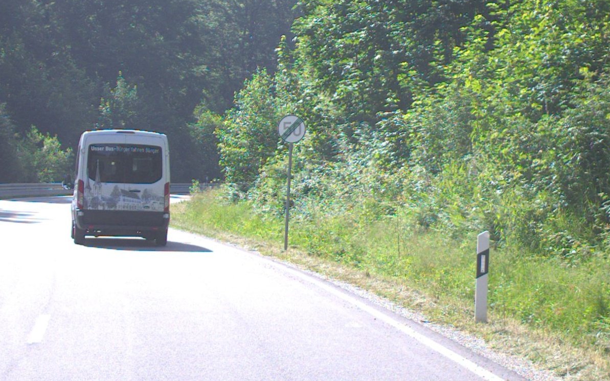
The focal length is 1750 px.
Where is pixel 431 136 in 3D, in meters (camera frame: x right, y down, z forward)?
(3.03, -1.29, 42.09)

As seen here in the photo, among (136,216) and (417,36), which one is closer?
(136,216)

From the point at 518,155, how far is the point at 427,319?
36.8 ft

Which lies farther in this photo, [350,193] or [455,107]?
[350,193]

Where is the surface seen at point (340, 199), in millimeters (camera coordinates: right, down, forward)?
(920, 233, 45993)

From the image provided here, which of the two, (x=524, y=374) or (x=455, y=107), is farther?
(x=455, y=107)

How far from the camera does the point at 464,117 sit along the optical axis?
36.8 meters

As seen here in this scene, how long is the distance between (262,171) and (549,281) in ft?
147

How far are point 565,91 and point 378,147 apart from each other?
60.0 ft

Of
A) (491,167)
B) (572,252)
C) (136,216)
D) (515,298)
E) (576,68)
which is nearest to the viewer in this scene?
(515,298)

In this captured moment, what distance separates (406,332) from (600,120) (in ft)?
40.3

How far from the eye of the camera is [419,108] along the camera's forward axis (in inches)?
1672

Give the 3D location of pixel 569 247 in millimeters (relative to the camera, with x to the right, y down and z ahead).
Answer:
(3788, 810, 25154)

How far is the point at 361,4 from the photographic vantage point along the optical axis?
5153 cm

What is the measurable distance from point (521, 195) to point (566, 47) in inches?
279

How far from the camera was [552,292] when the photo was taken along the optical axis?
69.3 feet

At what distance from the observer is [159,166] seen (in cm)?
3634

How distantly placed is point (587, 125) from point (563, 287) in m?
5.29

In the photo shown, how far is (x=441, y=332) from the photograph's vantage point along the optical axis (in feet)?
56.8

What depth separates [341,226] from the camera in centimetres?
4014

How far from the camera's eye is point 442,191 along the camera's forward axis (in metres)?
36.5

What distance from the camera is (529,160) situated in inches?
1189

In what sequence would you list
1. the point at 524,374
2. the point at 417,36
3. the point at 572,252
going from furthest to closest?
the point at 417,36, the point at 572,252, the point at 524,374
